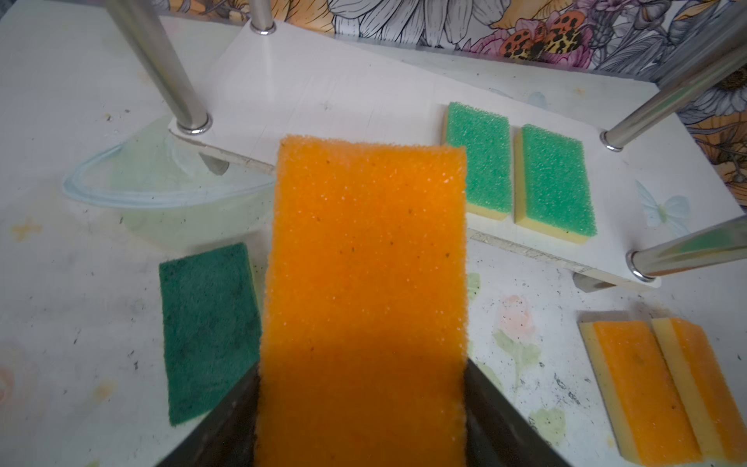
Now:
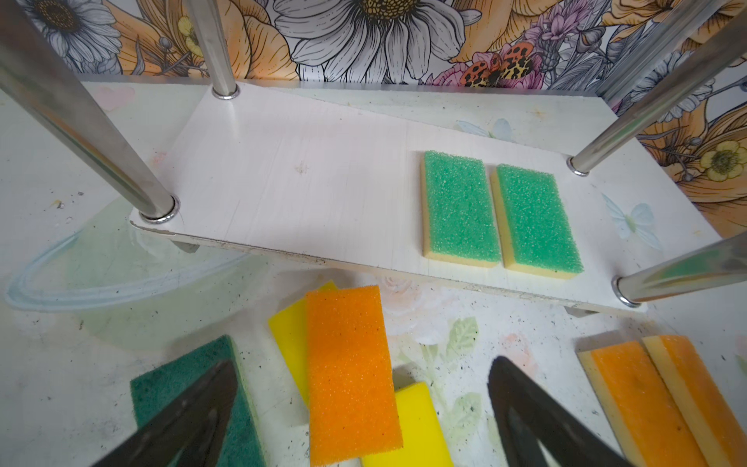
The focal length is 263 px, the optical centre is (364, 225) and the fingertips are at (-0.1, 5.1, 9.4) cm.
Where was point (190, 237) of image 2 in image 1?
[219, 151]
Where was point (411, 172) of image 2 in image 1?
[434, 123]
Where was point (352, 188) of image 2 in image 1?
[373, 128]
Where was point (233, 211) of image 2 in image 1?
[260, 133]
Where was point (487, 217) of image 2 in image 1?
[504, 170]
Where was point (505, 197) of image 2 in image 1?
[526, 156]
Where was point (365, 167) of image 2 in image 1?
[389, 111]
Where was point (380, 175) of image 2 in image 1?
[403, 121]
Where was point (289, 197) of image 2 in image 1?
[312, 128]
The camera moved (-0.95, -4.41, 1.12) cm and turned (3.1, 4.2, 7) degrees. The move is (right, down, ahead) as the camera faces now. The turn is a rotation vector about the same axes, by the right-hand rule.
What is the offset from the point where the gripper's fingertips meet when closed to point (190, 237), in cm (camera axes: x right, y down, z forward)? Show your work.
Same point in image 1: (219, 151)
Lens distortion: small, but non-square pixels can throw off triangulation
Depth ≈ 22.7 cm
Right of the camera = (x - centre x) · depth / focal length = (190 - 364) · 22.7 / 263 = -15.0 cm
Down from the camera = (y - centre y) · depth / focal length = (237 - 225) · 22.7 / 263 = 1.0 cm
Offset = (right, down, depth) - fingertips = (-15.0, 1.0, 22.7) - (-0.1, 5.1, 9.4) = (-14.9, -4.1, 13.3) cm
Between the fingers? no
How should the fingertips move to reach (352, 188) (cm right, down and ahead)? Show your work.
Same point in image 1: (373, 128)
Lens distortion: small, but non-square pixels can throw off triangulation
Depth ≈ 27.6 cm
Right of the camera ≈ -1.3 cm
Down from the camera ≈ -3.6 cm
Offset = (right, down, depth) - fingertips = (-1.3, -3.6, 27.6) - (-0.1, 5.1, 9.4) = (-1.2, -8.7, 18.2) cm
Between the fingers? no
